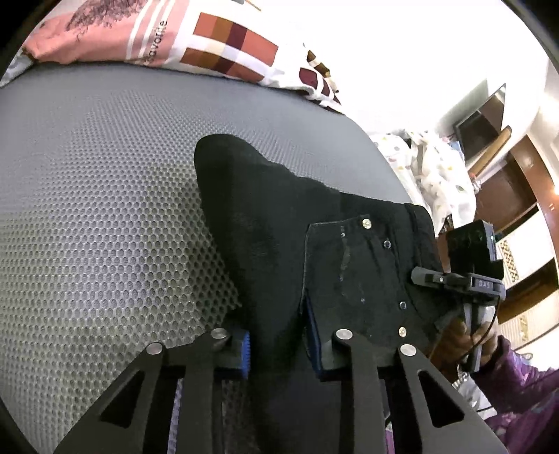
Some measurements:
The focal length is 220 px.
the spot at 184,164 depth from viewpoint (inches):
7
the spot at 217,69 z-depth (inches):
11
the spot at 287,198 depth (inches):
5
